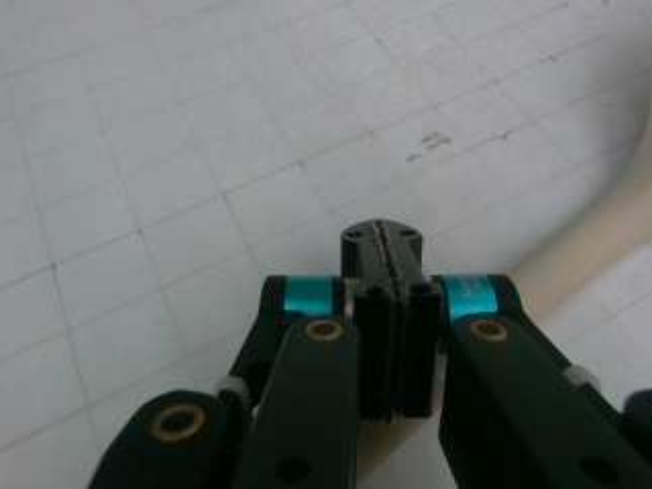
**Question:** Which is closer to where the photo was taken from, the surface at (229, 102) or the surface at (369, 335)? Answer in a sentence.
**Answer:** In the depth comparison of the surface at (229, 102) and the surface at (369, 335), the closer one is the surface at (369, 335).

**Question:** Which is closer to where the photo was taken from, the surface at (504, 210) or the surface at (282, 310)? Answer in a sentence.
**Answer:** In the depth comparison of the surface at (504, 210) and the surface at (282, 310), the closer one is the surface at (282, 310).

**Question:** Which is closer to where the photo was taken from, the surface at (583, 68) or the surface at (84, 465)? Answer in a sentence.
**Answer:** In the depth comparison of the surface at (583, 68) and the surface at (84, 465), the closer one is the surface at (84, 465).

